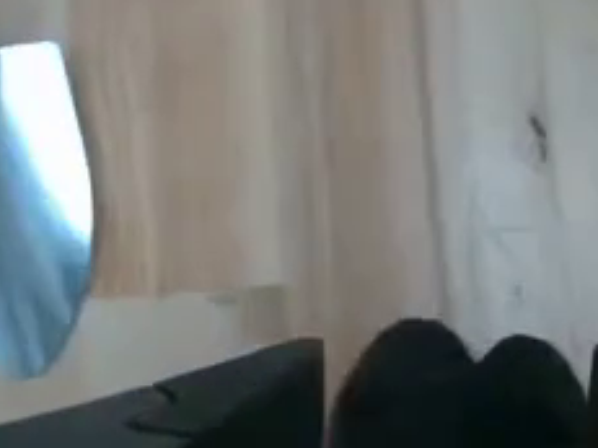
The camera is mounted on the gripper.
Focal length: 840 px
Q1. Please determine how far apart the surface at (570,154) and the surface at (236,431) are. Reply in plain English.
A1. The 3D distance between the surface at (570,154) and the surface at (236,431) comes to 5.3 inches.

Q2. So how far away from us is the surface at (563,280) in this picture? Reply in plain English.
A2. The range from the camera to the surface at (563,280) is 7.1 inches.

Q3. Distance of the surface at (182,172) from the lens? Reply in plain English.
A3. Relative to the camera, the surface at (182,172) sits at a depth of 7.3 inches.

